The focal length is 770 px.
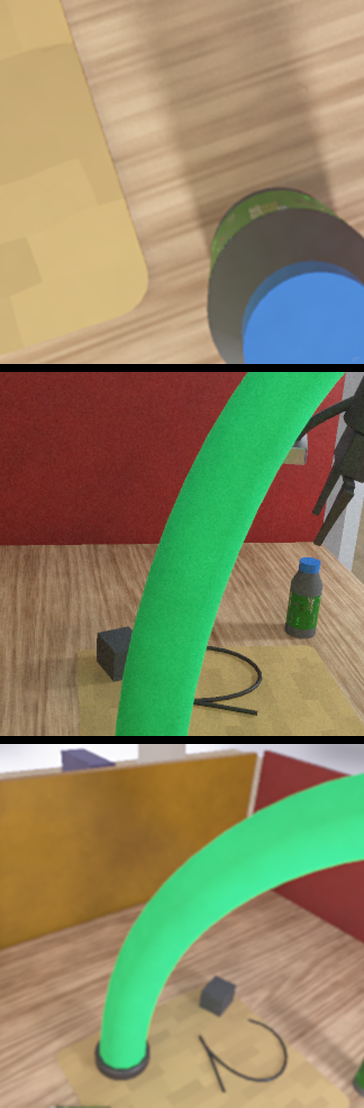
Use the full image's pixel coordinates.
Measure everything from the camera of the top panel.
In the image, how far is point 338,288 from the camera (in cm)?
15.2

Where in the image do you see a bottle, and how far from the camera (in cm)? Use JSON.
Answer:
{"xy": [300, 305], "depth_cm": 15.2}

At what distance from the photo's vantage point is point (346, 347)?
153 millimetres

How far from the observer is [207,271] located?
0.881 ft

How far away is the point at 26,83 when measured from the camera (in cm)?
26.5
